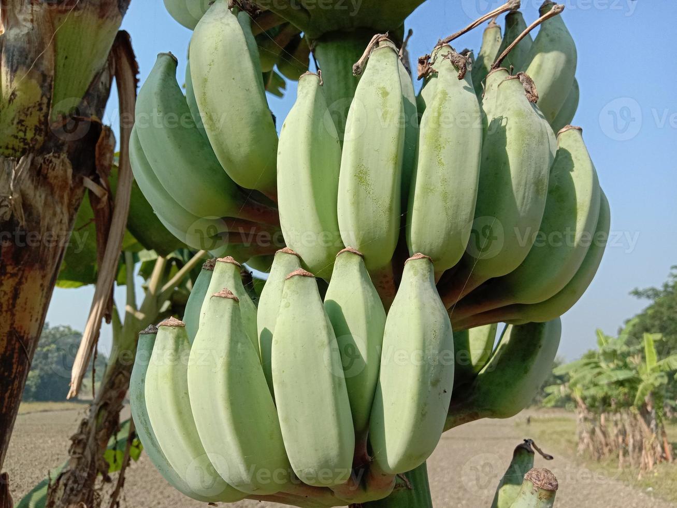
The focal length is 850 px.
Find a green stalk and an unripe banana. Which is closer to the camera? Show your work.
Green stalk: pixel (340, 70), depth ≈ 52.8 cm
Unripe banana: pixel (374, 161), depth ≈ 44.4 cm
Comparison: 44.4 < 52.8
Closer: unripe banana
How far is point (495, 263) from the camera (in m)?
0.468
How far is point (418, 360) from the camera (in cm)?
41.5
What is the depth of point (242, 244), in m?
0.566
